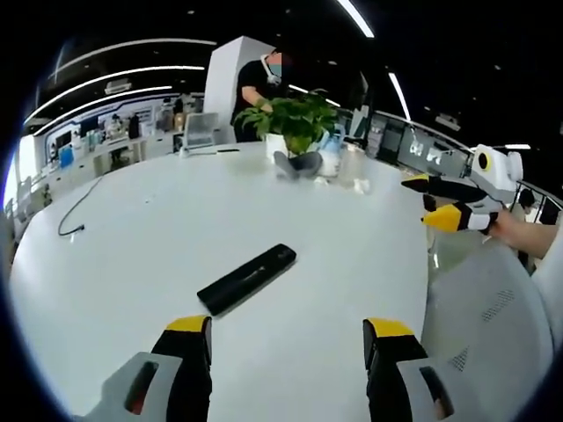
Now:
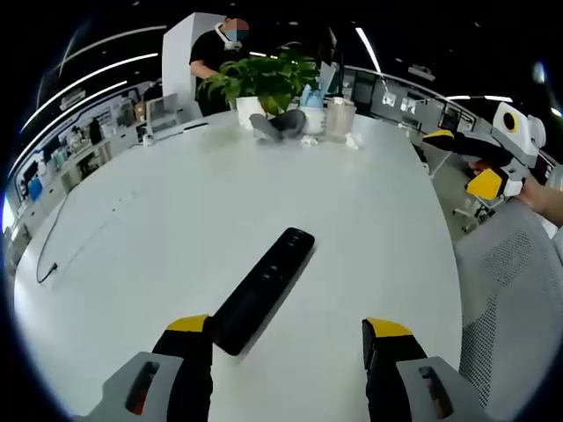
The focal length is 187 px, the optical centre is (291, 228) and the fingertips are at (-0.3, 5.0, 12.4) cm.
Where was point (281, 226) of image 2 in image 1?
[276, 243]
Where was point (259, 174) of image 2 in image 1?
[271, 203]
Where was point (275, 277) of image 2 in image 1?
[259, 274]
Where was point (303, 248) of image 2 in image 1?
[286, 260]
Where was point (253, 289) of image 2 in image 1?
[240, 278]
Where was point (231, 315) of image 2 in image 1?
[218, 290]
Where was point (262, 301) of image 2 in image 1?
[243, 288]
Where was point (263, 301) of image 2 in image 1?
[244, 288]
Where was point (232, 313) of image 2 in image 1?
[219, 291]
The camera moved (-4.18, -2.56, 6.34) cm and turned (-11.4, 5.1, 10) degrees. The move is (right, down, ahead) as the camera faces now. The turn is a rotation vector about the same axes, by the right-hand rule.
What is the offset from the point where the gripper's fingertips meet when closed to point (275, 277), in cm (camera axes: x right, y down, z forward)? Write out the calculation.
Same point in image 1: (259, 274)
Lens distortion: small
Corrected for the turn = (259, 274) rotated by (11.4, -5.1, -10) degrees = (248, 243)
Disparity in y = 243 - 277 = -34 px
Pixels from centre = 243 - 228 = 15 px
Depth = (focal length · move down - pixels from centre · move ahead) / disparity = (187 · (-2.56) - 15 · 6.34) / (-34) = (-478.72 - 95.1) / (-34) = -573.82 / (-34) = 16.9 cm
Right of the camera ≈ -1.5 cm
Down from the camera ≈ 4.6 cm
From the fingertips = (right, down, depth) - fingertips = (-1.5, 4.6, 16.9) - (-0.3, 5.0, 12.4) = (-1.2, -0.4, 4.5) cm
If I closed now, would that point be between the fingertips? no
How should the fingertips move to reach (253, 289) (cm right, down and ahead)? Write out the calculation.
Same point in image 1: (240, 278)
Lens distortion: small
Corrected for the turn = (240, 278) rotated by (11.4, -5.1, -10) degrees = (230, 250)
Disparity in y = 250 - 289 = -39 px
Pixels from centre = 250 - 228 = 22 px
Depth = (focal length · move down - pixels from centre · move ahead) / disparity = (187 · (-2.56) - 22 · 6.34) / (-39) = (-478.72 - 139.48) / (-39) = -618.2 / (-39) = 15.9 cm
Right of the camera ≈ -3.5 cm
Down from the camera ≈ 5.5 cm
From the fingertips = (right, down, depth) - fingertips = (-3.5, 5.5, 15.9) - (-0.3, 5.0, 12.4) = (-3.2, 0.5, 3.5) cm
If I closed now, would that point be between the fingertips? no
